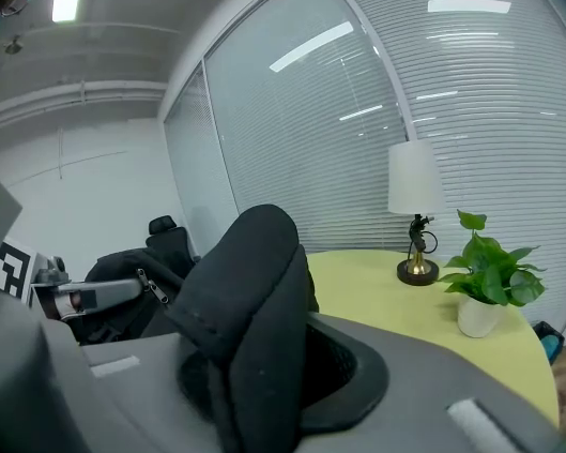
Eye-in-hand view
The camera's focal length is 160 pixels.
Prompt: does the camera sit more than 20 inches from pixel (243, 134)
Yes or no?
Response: yes

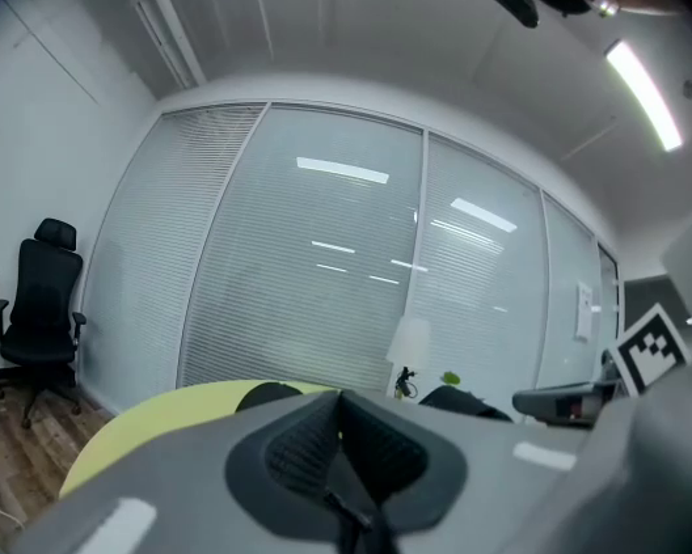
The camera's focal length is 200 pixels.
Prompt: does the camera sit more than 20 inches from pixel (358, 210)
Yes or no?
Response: yes

